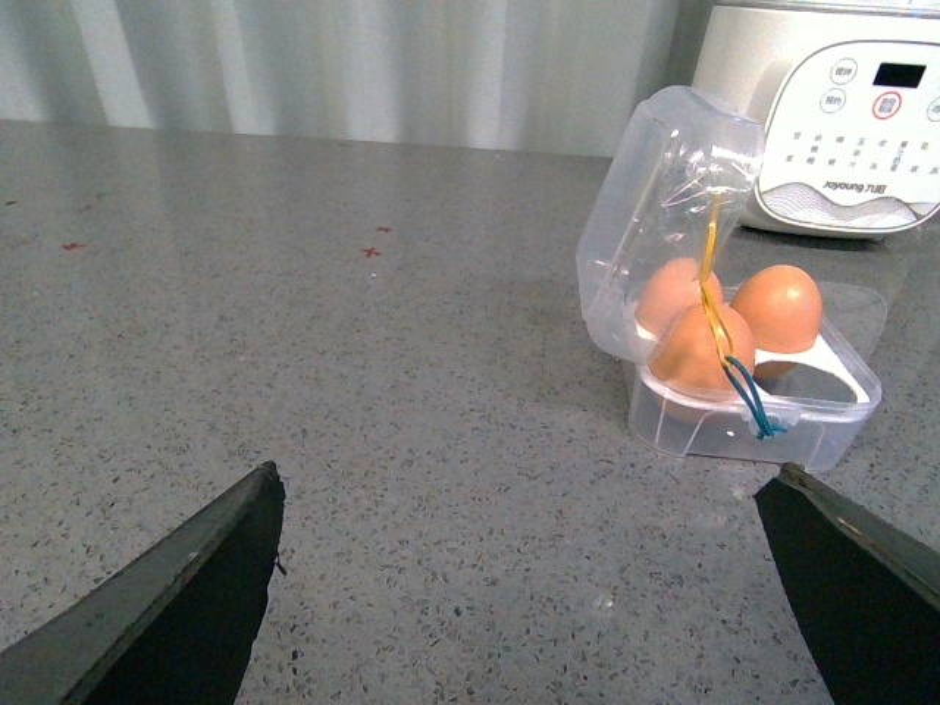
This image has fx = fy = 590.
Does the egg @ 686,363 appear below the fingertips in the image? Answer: no
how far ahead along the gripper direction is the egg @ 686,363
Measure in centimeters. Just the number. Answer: 13
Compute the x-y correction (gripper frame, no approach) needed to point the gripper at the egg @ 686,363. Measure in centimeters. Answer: right by 8 / down by 5
